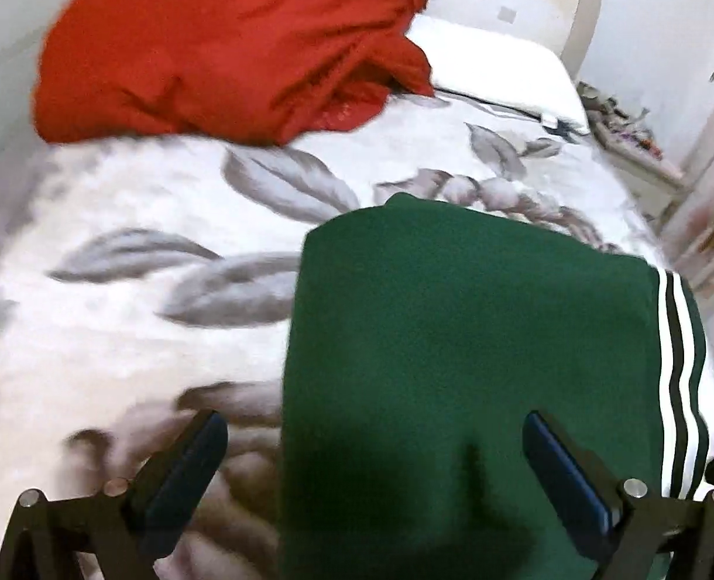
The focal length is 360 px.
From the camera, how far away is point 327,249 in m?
0.219

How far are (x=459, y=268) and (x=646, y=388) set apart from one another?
161mm

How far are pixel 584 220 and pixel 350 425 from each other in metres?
0.566

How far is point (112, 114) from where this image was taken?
0.460 metres

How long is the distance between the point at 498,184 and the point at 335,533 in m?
0.545

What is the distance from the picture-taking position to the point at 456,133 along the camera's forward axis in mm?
608

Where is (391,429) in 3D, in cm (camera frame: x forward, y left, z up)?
(15.9, -1.6, -6.5)

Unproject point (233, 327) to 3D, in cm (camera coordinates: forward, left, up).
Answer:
(33.0, 11.8, -3.5)

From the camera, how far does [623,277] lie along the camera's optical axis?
220 mm

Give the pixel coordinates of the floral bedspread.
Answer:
(124, 318)

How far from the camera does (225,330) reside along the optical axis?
0.325m

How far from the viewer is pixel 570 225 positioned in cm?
50.5

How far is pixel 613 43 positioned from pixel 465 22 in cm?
57.3

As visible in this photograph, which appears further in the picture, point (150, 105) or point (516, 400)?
point (150, 105)

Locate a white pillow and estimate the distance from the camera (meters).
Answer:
(493,66), 0.742 meters

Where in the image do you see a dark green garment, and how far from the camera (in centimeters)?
[457,388], 17.4 centimeters

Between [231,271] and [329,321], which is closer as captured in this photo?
[329,321]

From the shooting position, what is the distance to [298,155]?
0.510 metres

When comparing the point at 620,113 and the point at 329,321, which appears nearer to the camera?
the point at 329,321

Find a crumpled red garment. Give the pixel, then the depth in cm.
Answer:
(229, 31), 44.2 cm

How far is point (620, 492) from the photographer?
0.065 metres
